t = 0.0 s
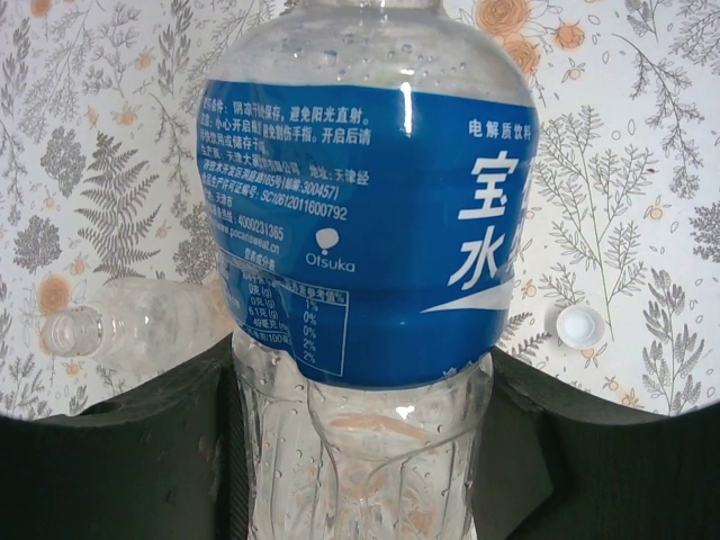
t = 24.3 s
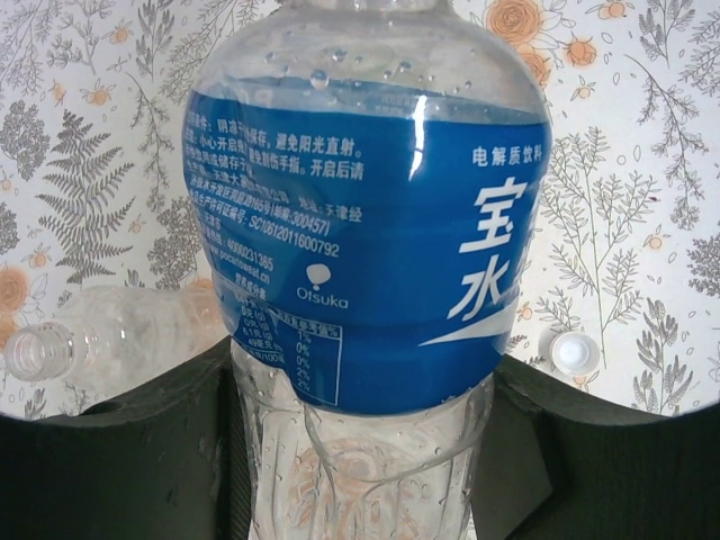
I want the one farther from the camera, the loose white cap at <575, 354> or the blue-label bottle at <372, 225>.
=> the loose white cap
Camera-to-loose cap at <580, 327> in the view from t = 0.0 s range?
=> 311 millimetres
